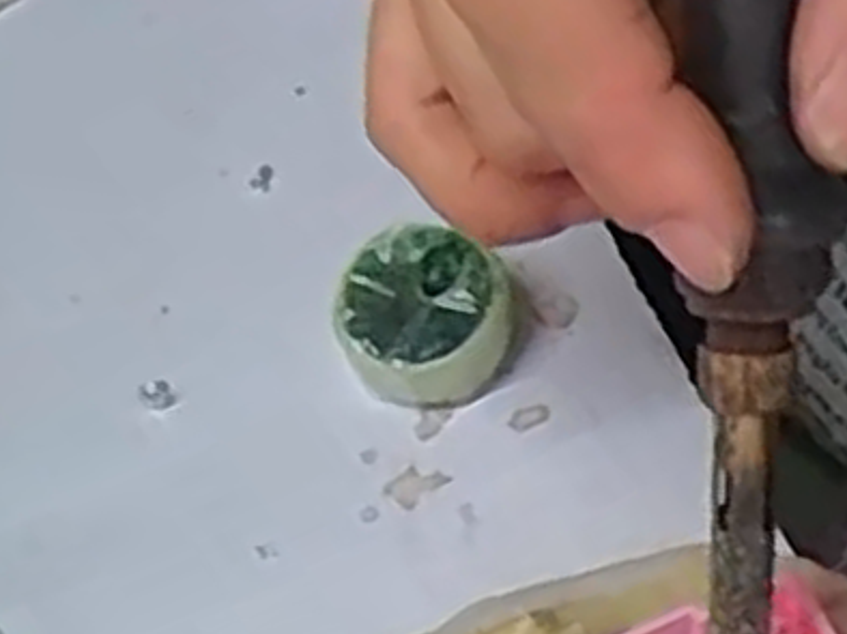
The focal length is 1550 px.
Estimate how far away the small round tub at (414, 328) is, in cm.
30.0
